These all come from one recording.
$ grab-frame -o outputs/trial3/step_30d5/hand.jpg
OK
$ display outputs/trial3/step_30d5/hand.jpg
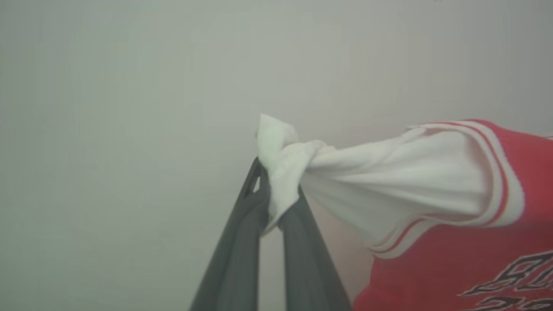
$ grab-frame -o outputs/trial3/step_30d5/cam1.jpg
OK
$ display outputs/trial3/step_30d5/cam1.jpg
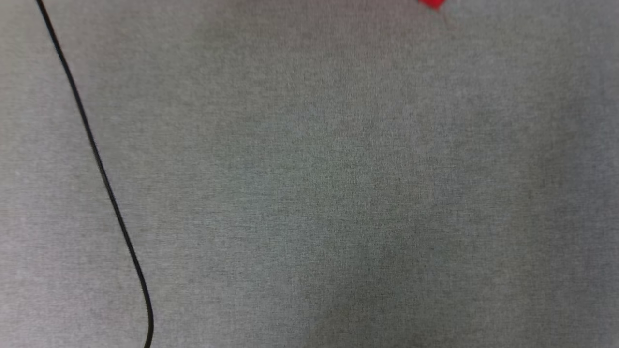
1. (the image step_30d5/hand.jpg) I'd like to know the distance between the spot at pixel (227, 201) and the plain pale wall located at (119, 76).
Somewhere around 0.223 m.
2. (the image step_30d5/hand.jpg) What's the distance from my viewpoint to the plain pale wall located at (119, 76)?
I'd say 0.301 m.
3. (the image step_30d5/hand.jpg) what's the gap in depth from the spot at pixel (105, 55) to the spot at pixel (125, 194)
0.050 m more distance.
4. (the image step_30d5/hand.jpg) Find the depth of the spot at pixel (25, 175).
Somewhere near 0.349 m.
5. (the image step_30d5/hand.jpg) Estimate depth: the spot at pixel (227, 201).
Close to 0.347 m.
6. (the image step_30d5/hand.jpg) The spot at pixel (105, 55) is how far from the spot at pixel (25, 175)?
It's about 0.235 m.
